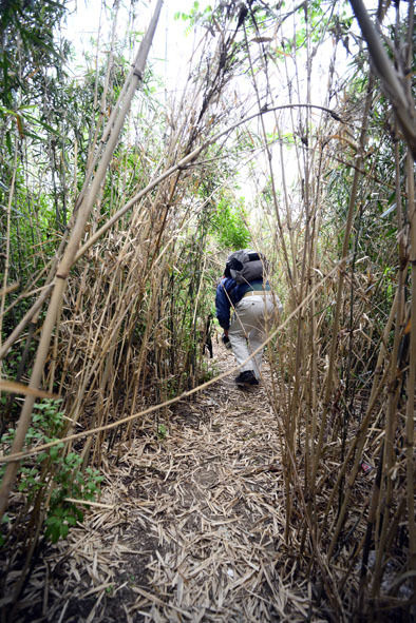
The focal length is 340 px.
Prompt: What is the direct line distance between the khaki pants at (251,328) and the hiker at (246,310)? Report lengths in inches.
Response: roughly 8.6 inches

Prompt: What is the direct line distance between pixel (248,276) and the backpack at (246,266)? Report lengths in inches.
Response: roughly 4.1 inches

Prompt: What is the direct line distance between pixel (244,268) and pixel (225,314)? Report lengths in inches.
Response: roughly 22.0 inches

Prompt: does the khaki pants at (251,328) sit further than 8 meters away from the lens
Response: no

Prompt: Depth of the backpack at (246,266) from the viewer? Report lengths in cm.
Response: roughly 337.6 centimeters

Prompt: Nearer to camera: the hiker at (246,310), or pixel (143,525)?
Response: pixel (143,525)

